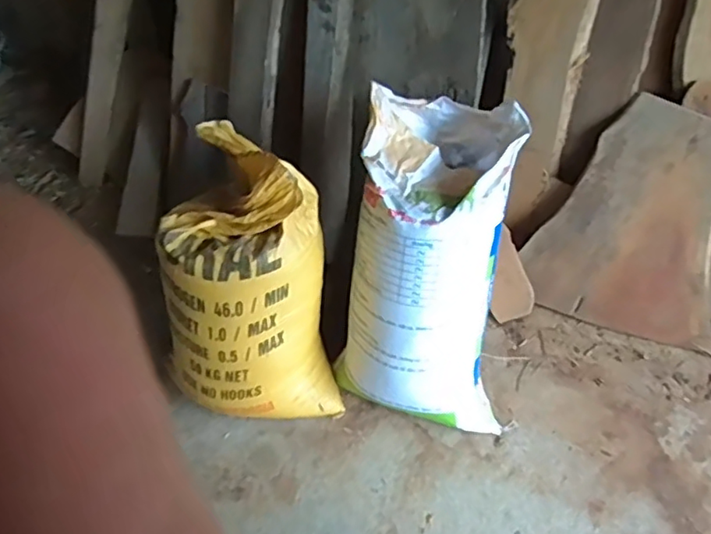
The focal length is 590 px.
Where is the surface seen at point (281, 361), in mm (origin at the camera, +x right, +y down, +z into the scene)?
(-180, 229, 1443)

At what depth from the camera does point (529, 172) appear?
5.676ft

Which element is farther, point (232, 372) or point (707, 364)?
point (707, 364)

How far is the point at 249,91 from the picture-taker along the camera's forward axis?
1693 mm

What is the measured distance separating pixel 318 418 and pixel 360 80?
0.938 metres

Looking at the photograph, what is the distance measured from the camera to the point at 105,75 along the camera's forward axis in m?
2.145

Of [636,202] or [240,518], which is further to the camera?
[636,202]

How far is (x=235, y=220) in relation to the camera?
4.180 feet

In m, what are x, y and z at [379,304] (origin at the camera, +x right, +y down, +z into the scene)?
(0.055, 0.085, 1.373)

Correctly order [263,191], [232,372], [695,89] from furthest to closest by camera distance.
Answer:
[695,89] → [232,372] → [263,191]

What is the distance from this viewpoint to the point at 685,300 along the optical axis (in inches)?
65.15

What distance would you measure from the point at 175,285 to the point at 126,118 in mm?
1164

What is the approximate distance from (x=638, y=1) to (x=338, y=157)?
2.879 ft

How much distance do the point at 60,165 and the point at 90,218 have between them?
0.448 meters

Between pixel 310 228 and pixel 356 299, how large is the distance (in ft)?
0.693

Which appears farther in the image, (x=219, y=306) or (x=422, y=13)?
(x=422, y=13)

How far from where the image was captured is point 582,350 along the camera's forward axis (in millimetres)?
1699

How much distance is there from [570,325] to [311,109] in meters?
0.986

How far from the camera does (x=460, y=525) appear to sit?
1410mm

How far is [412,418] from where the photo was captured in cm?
156.2

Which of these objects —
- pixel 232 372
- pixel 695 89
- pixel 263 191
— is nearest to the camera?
pixel 263 191

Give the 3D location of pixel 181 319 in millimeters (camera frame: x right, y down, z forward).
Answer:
(-391, 118, 1337)

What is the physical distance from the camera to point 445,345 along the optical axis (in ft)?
4.526
